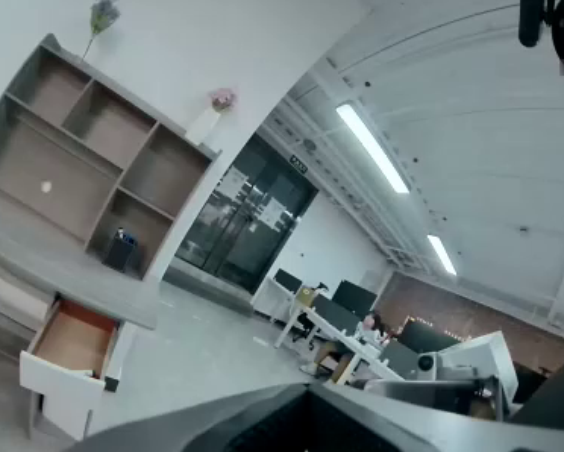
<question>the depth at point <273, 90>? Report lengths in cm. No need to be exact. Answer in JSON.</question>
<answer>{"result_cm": 102}</answer>
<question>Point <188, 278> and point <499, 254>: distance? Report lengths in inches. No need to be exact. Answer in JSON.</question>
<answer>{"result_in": 171}</answer>
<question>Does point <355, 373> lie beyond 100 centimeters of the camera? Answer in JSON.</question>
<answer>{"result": true}</answer>
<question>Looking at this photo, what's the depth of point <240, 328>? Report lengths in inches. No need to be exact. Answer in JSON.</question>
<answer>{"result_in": 106}</answer>
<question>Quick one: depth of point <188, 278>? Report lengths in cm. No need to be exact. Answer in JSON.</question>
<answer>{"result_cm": 316}</answer>
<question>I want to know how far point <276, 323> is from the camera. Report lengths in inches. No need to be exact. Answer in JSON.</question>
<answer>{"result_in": 146}</answer>
